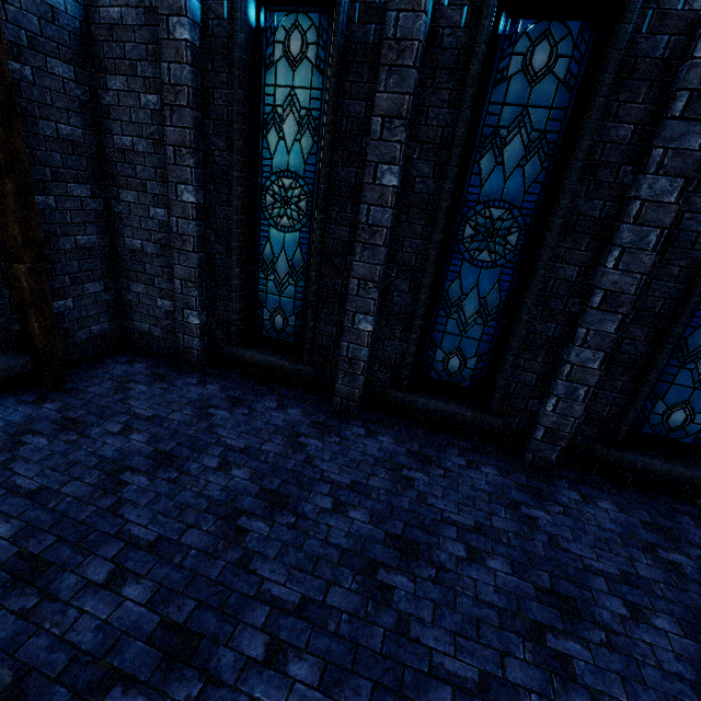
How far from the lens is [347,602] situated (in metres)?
3.05

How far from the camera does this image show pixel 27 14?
4.27 m

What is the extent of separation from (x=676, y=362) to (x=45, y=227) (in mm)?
8820

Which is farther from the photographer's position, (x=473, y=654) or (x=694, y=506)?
(x=694, y=506)

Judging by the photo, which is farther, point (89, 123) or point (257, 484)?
point (89, 123)

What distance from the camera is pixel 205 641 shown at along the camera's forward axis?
8.71ft

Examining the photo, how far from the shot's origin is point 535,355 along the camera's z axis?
4832mm

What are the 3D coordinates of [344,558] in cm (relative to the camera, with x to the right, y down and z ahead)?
(-6, 203, 343)

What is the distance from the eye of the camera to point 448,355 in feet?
17.8

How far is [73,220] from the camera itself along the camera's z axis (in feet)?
17.5

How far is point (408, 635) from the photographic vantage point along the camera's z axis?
288cm

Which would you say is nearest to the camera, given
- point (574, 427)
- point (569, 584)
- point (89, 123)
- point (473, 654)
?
point (473, 654)

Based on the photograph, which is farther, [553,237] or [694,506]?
[694,506]

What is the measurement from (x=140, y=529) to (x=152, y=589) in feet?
2.18

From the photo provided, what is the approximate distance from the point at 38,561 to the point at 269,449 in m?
2.37

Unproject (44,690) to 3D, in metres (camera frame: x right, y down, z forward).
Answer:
(-2.00, 2.22, 2.29)

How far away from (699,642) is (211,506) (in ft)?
15.6

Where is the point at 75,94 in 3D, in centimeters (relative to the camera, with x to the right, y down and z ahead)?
(-389, -361, 495)

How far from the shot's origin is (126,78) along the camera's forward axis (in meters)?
4.96

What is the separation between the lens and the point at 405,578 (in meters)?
3.32

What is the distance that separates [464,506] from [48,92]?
759cm

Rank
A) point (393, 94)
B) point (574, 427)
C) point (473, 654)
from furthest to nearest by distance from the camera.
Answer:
1. point (574, 427)
2. point (393, 94)
3. point (473, 654)

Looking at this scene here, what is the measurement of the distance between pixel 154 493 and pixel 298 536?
1.65 metres
